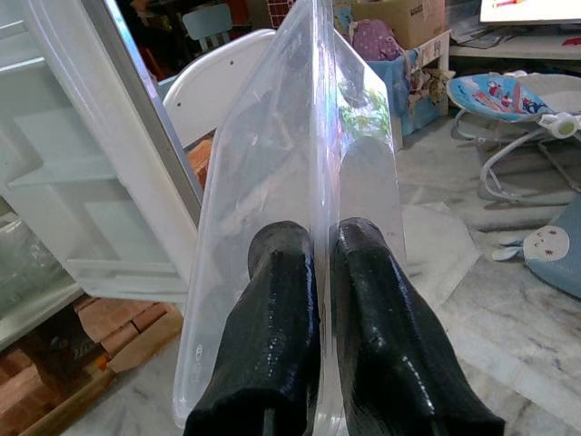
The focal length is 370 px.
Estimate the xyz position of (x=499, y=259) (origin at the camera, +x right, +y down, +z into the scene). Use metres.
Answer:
(0.593, 0.126, 1.045)

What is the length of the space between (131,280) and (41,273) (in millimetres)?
362

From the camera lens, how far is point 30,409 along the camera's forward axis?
919 mm

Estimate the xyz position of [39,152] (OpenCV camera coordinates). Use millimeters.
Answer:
(-509, -127, 739)

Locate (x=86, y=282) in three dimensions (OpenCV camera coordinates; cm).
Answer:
(-49.8, 16.5, 89.2)

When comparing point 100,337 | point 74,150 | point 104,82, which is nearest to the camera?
point 104,82

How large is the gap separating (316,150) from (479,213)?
126.0 centimetres

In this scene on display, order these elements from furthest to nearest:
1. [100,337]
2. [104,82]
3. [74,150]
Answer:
[100,337]
[74,150]
[104,82]

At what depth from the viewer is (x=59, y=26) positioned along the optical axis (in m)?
0.482

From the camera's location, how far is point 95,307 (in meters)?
1.013

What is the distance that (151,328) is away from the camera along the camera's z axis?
104.5 centimetres

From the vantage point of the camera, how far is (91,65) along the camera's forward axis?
0.522 metres

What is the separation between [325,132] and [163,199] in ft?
2.016

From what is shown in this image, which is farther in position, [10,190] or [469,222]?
[469,222]

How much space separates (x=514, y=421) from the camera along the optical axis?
2.493 ft

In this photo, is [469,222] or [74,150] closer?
[74,150]

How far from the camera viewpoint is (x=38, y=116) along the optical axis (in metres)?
0.676

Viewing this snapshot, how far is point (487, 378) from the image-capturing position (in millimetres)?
828

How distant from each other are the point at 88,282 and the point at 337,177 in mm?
955

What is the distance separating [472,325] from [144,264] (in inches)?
31.63

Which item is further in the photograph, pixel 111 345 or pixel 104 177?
pixel 111 345

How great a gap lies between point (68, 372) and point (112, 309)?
0.264m

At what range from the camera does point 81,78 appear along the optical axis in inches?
20.35
